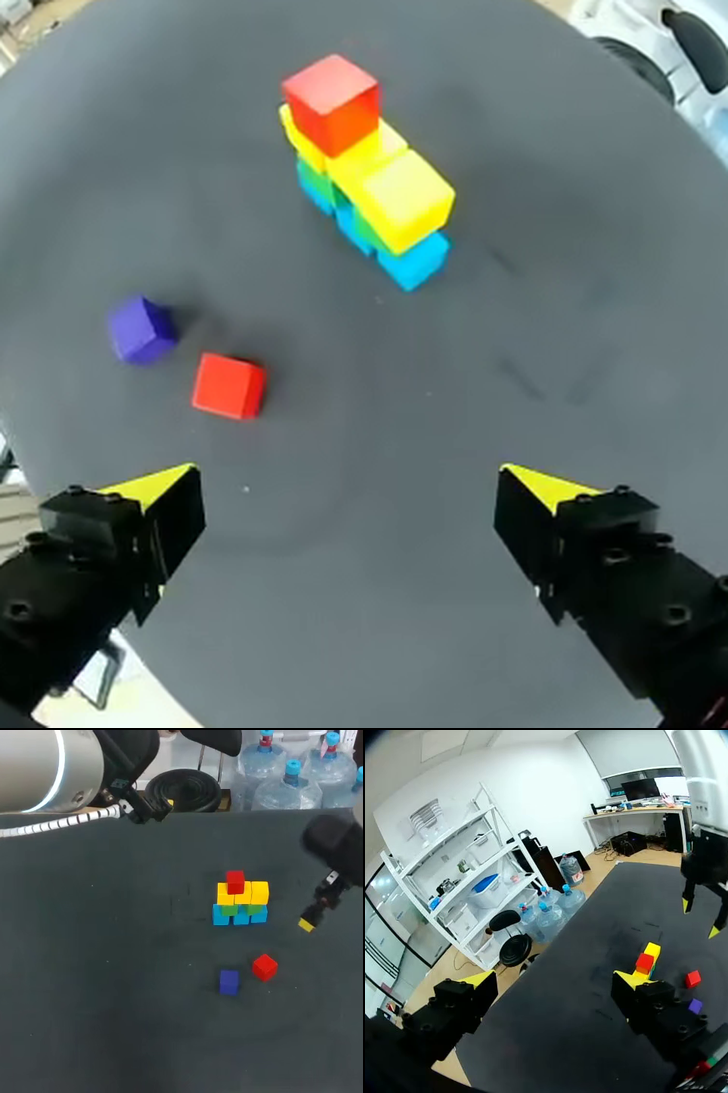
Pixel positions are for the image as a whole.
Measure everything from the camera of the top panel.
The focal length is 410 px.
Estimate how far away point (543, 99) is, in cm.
28.2
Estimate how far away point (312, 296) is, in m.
0.249
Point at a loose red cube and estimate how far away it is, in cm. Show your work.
Pixel: (230, 385)
Endpoints: (223, 415), (236, 358)
Apparent size = √((236 − 223)² + (415 − 358)²) = 58 px
Physical size ≈ 3.1 cm
Depth = focal length × physical size ÷ apparent size = 410 × 3.1 ÷ 58 = 21.9 cm
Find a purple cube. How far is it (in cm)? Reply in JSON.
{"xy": [141, 329], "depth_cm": 21.6}
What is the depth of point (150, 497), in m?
0.073
